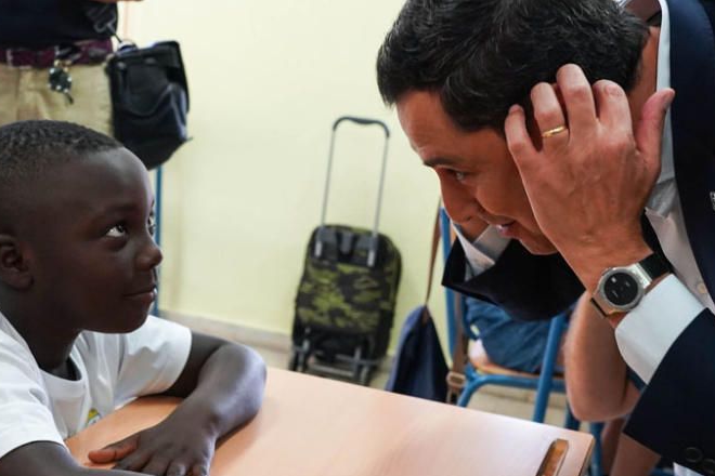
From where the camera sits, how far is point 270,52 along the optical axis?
3.96m

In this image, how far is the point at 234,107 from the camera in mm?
4022

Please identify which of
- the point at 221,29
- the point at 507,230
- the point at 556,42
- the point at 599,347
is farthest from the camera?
the point at 221,29

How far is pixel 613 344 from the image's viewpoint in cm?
161

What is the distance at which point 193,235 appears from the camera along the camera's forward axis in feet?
13.6

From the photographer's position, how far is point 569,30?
1.02 meters

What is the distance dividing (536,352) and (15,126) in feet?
5.27

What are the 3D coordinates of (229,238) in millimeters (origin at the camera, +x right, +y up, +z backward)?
(-485, -2, -4126)

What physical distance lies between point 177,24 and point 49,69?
1691mm

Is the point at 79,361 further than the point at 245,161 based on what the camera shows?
No

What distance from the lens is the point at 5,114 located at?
7.90 feet

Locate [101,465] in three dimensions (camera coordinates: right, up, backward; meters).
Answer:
(-0.27, -0.24, -1.16)

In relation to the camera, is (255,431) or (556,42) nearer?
(556,42)

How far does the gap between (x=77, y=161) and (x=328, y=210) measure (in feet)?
9.09

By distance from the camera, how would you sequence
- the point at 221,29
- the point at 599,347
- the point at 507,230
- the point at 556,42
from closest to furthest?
the point at 556,42, the point at 507,230, the point at 599,347, the point at 221,29

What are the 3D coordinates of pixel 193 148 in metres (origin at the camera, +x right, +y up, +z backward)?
(-0.61, 0.33, -4.07)

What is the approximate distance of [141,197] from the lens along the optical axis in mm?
1278

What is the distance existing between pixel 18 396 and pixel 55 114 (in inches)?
56.1

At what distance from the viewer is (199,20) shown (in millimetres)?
4005

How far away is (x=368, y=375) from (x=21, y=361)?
2.83 metres

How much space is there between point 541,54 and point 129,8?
10.8 ft

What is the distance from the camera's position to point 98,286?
48.8 inches

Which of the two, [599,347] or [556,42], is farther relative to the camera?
[599,347]
